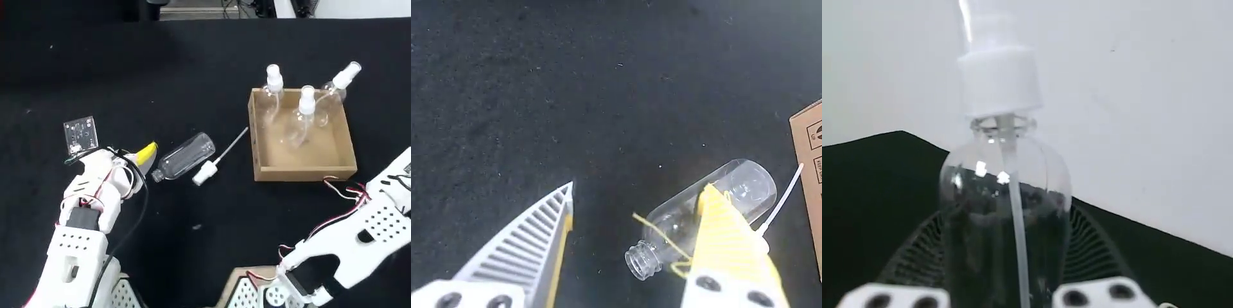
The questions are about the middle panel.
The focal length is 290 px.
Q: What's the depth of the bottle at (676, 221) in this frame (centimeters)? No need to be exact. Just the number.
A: 15
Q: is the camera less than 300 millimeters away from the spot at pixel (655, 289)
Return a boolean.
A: True
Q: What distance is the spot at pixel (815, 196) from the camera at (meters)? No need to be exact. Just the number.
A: 0.24
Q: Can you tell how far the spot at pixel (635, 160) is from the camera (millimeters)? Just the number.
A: 213
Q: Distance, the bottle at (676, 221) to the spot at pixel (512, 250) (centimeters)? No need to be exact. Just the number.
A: 9
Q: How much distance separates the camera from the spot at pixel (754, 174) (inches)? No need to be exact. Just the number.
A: 7
